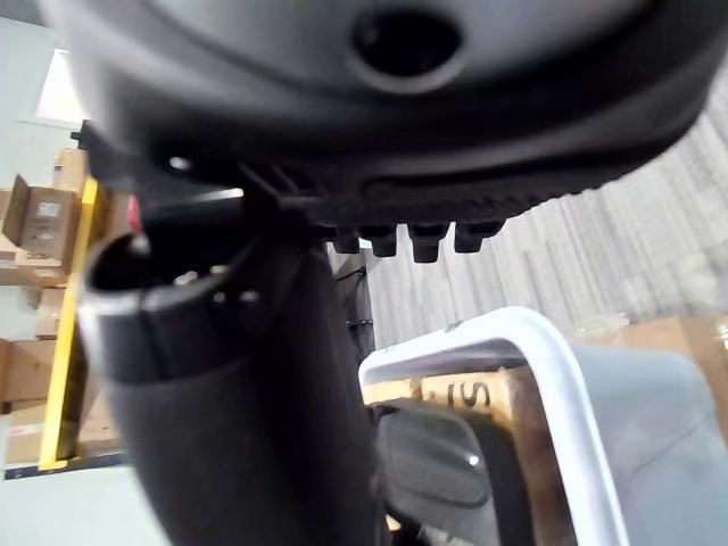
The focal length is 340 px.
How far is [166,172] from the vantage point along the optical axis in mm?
57

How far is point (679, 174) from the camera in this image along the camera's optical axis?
0.594 m

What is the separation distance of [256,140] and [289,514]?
6.8cm

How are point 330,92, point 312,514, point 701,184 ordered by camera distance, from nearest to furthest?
point 330,92, point 312,514, point 701,184

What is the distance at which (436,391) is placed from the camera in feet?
1.175

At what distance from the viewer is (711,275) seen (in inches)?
22.00

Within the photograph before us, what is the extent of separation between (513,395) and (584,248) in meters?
0.607

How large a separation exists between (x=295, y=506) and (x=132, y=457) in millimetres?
30

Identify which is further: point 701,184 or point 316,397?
point 701,184

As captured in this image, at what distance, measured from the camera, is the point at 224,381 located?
0.176ft

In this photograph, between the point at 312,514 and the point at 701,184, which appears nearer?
the point at 312,514

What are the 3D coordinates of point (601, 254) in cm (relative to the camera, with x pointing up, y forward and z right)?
(5.1, 71.8, 48.1)

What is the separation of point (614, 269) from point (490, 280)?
335mm

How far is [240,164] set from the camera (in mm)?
57

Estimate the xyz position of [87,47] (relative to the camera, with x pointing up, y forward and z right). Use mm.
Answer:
(31, 45, -38)

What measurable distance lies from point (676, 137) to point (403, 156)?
0.052m

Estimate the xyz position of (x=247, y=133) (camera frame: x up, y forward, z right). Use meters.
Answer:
(0.022, 0.053, -0.019)

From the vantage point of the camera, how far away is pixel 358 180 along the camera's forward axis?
6.1cm

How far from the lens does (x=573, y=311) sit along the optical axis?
77.9cm

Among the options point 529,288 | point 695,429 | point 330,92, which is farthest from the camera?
point 529,288

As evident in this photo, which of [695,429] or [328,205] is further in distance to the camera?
[695,429]

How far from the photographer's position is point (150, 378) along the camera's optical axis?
50 millimetres
